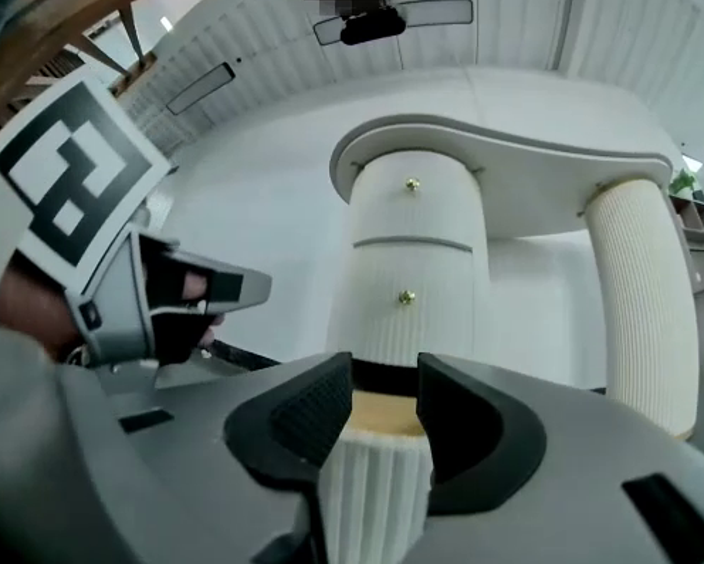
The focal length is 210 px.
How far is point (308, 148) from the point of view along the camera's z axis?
1.416 m

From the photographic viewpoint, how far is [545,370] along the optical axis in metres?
0.609

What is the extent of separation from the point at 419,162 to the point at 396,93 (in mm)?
1585

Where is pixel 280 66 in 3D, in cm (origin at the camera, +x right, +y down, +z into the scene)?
(-85.8, -220.3, 155.6)

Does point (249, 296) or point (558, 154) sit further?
point (558, 154)

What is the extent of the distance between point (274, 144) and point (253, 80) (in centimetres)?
117.9

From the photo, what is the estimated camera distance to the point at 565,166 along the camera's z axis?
0.331 m

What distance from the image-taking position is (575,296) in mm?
615

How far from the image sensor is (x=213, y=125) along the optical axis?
8.059 ft

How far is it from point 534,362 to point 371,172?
890 mm

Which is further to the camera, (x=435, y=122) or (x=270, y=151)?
(x=270, y=151)

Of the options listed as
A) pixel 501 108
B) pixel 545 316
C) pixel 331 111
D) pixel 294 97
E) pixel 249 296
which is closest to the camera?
pixel 249 296

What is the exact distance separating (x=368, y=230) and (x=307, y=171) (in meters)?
1.181

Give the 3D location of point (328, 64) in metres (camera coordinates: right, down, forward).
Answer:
(-0.323, -2.136, 1.506)

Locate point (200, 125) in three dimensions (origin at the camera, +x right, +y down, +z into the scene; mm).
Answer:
(-2332, -2166, 2363)

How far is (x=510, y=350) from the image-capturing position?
681 mm

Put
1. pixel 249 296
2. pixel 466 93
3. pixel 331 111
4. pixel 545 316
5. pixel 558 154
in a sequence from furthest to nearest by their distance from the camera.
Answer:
1. pixel 331 111
2. pixel 466 93
3. pixel 545 316
4. pixel 558 154
5. pixel 249 296

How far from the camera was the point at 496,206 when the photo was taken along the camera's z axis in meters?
0.573

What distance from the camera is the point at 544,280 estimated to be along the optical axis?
682mm

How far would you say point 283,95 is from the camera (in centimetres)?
193.6

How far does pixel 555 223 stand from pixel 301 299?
45.70 inches

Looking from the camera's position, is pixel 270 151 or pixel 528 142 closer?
pixel 528 142

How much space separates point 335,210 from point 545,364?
122.7 centimetres
